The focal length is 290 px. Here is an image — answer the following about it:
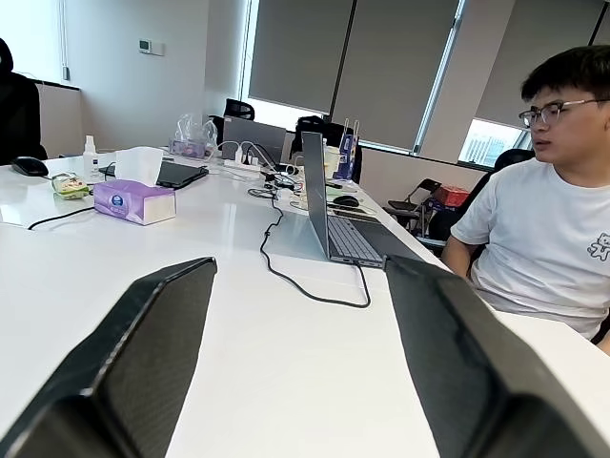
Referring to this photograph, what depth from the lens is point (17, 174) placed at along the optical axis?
71.7cm

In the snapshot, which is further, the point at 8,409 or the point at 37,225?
the point at 37,225

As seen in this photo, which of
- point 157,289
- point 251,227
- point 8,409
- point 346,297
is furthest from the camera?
point 251,227

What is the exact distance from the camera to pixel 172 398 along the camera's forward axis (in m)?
0.070

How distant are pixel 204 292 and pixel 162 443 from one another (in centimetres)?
4.0

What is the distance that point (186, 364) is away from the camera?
0.078m

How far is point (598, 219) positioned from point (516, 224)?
168mm

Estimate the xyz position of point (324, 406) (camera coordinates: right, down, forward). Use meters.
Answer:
(0.020, 0.156, 0.284)

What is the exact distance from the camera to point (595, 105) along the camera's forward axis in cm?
58.9

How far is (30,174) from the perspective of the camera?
0.728 m

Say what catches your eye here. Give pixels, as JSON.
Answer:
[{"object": "black cable", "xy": [317, 299]}]

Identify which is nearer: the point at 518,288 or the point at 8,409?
the point at 8,409

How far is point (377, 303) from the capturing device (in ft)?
1.598

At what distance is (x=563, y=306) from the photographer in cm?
78.2

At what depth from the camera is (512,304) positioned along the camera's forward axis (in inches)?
33.11

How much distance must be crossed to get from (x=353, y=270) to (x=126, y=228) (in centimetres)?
45.2

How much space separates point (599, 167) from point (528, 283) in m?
0.328

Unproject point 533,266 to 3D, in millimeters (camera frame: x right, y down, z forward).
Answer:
(630, 53, 795)
